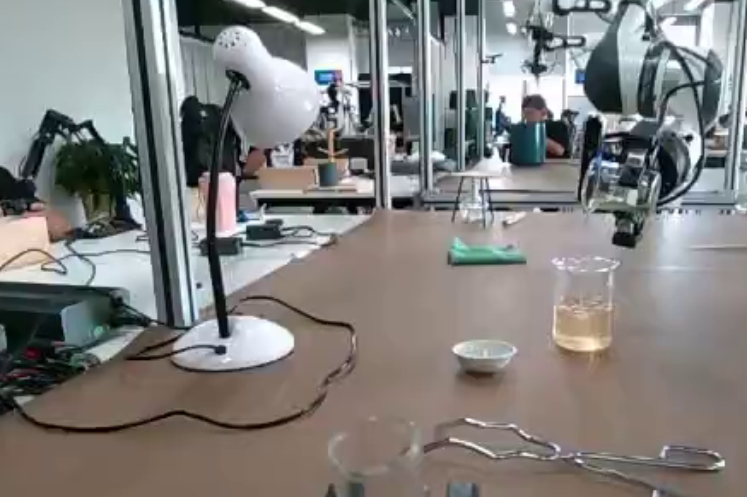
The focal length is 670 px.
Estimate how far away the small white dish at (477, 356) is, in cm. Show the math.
Physical span ≈ 5.8 cm
Edges: (457, 356), (513, 356)
Span in the image = 513 - 457 = 56 px
Distance from the camera = focal length × physical span / span in the image = 670 × 5.8 / 56 = 69.4 cm
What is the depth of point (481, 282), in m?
1.104
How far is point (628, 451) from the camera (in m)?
0.527
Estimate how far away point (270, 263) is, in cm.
131.6
